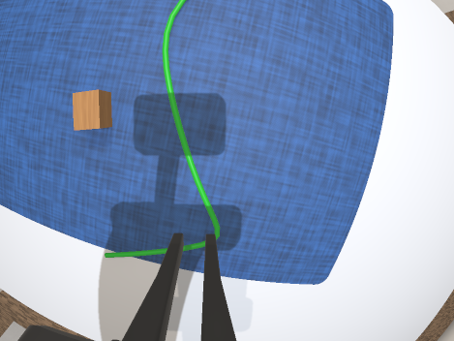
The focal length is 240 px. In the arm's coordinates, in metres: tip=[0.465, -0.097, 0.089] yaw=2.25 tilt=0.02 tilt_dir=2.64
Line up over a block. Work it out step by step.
Block: pixel (92, 109)
Spot straight below the gripper: (198, 205)
Error right in the picture ≈ -0.084 m
Error up in the picture ≈ 0.086 m
Picture right, in the arm's axes = (cos(yaw), sin(yaw)) = (cos(2.25), sin(2.25)) = (-0.628, 0.778)
Picture up, in the arm's axes = (-sin(yaw), cos(yaw)) = (-0.778, -0.628)
Move = error right × picture right + error up × picture up = -0.084 × (-0.628, 0.778) + 0.086 × (-0.778, -0.628) = (-0.014, -0.119) m
New position = tip + move = (0.465, -0.097) + (-0.014, -0.119) = (0.451, -0.216) m
Distance to move = √((-0.014)² + (-0.119)²) = 0.120 m
Already lined up (within 0.02 m)? 0.120 ≥ 0.02, so no
